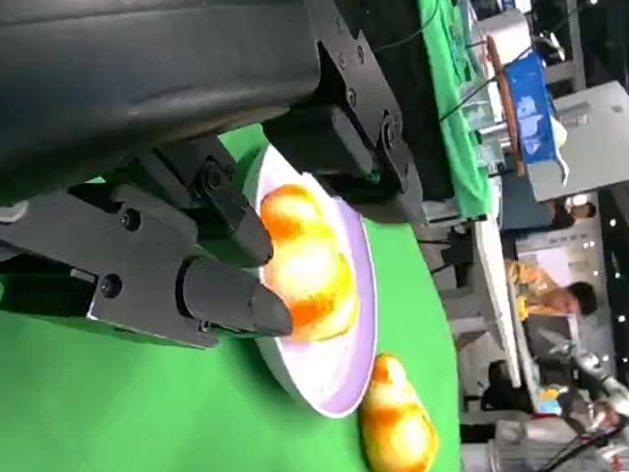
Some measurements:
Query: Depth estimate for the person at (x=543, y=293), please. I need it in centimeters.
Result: 287.0 cm
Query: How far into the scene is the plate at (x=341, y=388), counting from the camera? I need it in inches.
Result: 13.8 in
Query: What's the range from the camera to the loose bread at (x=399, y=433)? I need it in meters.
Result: 0.381 m
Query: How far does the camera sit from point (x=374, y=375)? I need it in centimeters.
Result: 40.7 cm
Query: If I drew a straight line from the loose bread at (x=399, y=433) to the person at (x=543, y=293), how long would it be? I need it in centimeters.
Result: 282.4 cm
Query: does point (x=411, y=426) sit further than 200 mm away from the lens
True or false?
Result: true
